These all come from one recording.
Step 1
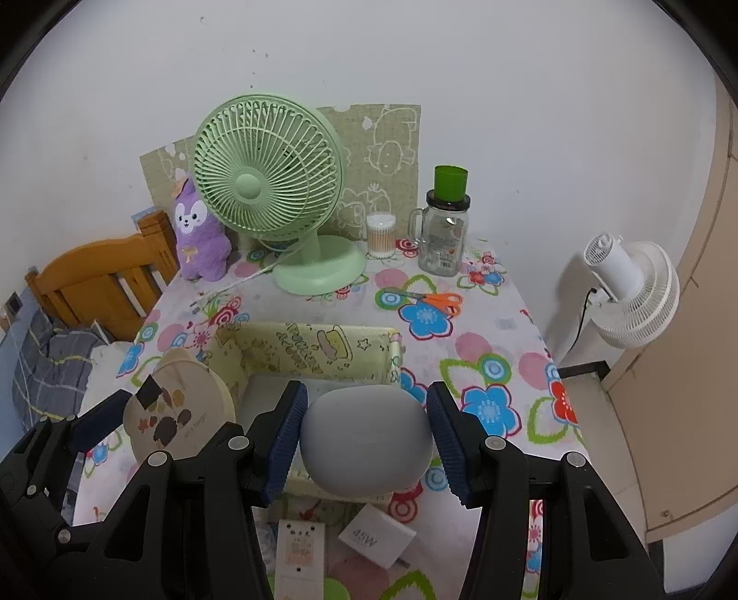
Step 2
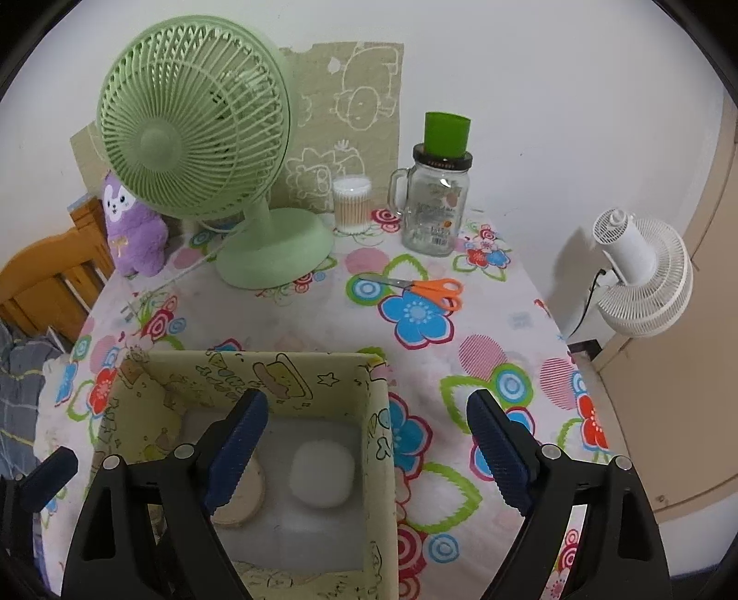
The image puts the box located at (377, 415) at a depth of 14.2 centimetres.
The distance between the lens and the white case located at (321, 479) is 17.8 centimetres.
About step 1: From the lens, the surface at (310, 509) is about 23.4 centimetres away.
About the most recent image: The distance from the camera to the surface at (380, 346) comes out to 28.2 centimetres.
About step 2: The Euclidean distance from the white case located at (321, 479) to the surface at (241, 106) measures 27.4 centimetres.
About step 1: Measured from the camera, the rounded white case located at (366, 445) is 10.2 centimetres away.
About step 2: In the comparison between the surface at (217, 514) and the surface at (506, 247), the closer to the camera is the surface at (217, 514).
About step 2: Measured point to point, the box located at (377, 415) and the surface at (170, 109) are 25.3 centimetres apart.
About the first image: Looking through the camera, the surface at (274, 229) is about 35.2 centimetres away.
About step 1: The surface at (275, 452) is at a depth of 7.5 centimetres.
